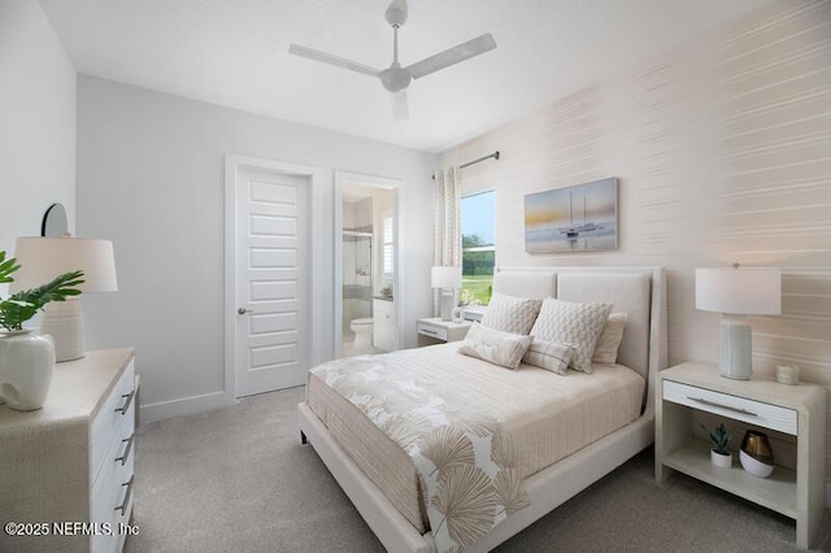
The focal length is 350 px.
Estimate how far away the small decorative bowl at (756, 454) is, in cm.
193.6
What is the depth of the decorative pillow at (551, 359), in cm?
232.0
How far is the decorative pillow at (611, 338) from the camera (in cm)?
246.9
